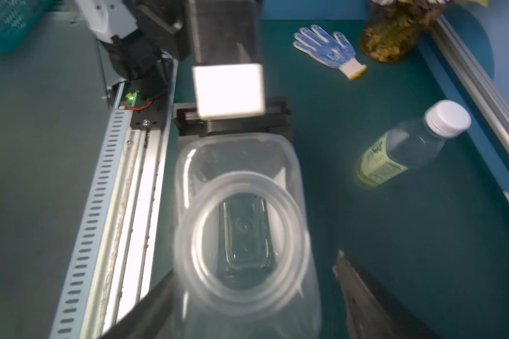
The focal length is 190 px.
### Is the slim bottle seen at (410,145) placed to the right of the hand? (Y/N)
Y

### As pictured, are the gripper fingers to the right or the left of the white cap seen at (446,117)?
left

### Would the gripper's fingertips stop short of the slim bottle on a forward move of 50 centimeters? (Y/N)
N

### Would advancing the gripper 40 centimeters along its pointing direction leave the fingertips short of the point level with the white cap seen at (446,117)? (Y/N)
N

